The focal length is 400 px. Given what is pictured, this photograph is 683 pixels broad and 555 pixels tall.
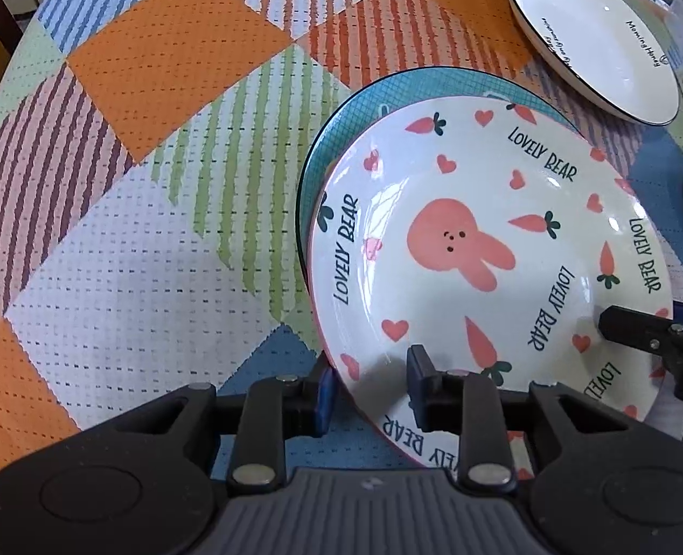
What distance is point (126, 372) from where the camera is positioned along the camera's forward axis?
18.0cm

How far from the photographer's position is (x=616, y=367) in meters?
0.169

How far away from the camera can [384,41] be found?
0.239 m

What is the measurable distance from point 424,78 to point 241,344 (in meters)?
0.164

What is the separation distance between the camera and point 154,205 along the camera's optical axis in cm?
19.7

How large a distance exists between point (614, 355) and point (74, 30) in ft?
1.355

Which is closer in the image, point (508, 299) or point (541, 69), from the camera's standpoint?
point (508, 299)

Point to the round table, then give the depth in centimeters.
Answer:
(121, 201), 19.5 centimeters

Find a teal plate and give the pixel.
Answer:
(364, 110)

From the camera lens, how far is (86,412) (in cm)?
17.2

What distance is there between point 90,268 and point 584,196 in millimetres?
274

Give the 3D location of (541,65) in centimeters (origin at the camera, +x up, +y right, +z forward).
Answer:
(16.9, 15.7, 26.0)

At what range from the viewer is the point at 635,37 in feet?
0.890

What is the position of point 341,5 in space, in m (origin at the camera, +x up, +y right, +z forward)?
(0.194, -0.003, 0.241)

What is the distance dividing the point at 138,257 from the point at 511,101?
0.719 ft

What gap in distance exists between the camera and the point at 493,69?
0.818 ft

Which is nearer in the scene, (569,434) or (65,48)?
(569,434)

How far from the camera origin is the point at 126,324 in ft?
0.604

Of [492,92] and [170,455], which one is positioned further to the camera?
[492,92]
